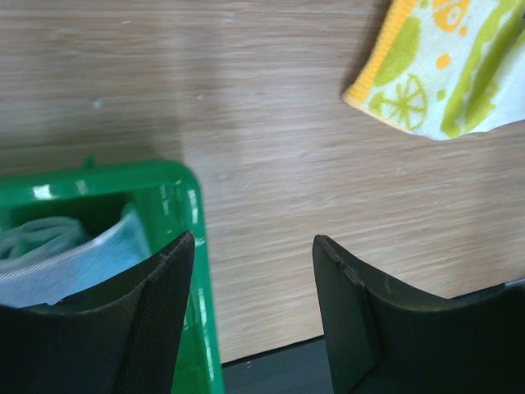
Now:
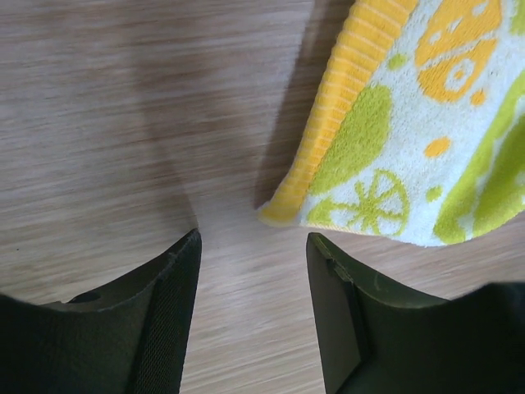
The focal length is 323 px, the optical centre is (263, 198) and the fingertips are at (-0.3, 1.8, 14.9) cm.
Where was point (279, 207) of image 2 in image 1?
[353, 96]
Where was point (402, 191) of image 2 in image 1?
[423, 93]
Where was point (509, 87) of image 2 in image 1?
[479, 29]
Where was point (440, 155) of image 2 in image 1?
[444, 67]
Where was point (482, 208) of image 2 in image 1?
[469, 113]
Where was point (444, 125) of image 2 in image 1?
[446, 46]
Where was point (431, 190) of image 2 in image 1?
[439, 92]
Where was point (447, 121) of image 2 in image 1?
[448, 44]
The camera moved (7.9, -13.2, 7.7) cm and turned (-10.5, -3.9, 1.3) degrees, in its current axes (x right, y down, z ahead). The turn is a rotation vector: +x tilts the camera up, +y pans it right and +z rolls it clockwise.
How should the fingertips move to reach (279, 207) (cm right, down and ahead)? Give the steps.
Same point in image 1: (353, 96)
Lens distortion: small
With the camera's turn undone = (353, 96) rotated by (10.5, 3.9, -1.3) degrees = (382, 20)
Parallax in y = 20 - 207 = -187 px
Pixels from centre = 20 - 198 = -178 px
Depth = (focal length * move down - pixels from centre * move ahead) / parallax = (323 * (-13.2) - (-178) * 7.7) / (-187) = (-4263.6 - (-1370.6)) / (-187) = -2893 / (-187) = 15.5 cm
Right of the camera = (x - centre x) * depth / focal length = (279 - 263) * 15.5 / 323 = 0.8 cm
Down from the camera = (y - centre y) * depth / focal length = (207 - 198) * 15.5 / 323 = 0.4 cm
From the fingertips = (right, down, depth) - fingertips = (0.8, 0.4, 15.5) - (-0.3, 1.8, 14.9) = (1.1, -1.4, 0.6) cm
Between the fingers? maybe
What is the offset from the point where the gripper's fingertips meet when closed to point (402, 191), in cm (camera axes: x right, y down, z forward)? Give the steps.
Same point in image 1: (423, 93)
Lens distortion: small
With the camera's turn undone = (423, 93) rotated by (10.5, 3.9, -1.3) degrees = (463, 12)
Parallax in y = 12 - 191 = -179 px
Pixels from centre = 12 - 198 = -186 px
Depth = (focal length * move down - pixels from centre * move ahead) / parallax = (323 * (-13.2) - (-186) * 7.7) / (-179) = (-4263.6 - (-1432.2)) / (-179) = -2831.4 / (-179) = 15.8 cm
Right of the camera = (x - centre x) * depth / focal length = (402 - 263) * 15.8 / 323 = 6.8 cm
Down from the camera = (y - centre y) * depth / focal length = (191 - 198) * 15.8 / 323 = -0.3 cm
From the fingertips = (right, down, depth) - fingertips = (6.8, -0.3, 15.8) - (-0.3, 1.8, 14.9) = (7.1, -2.1, 0.9) cm
Between the fingers? no
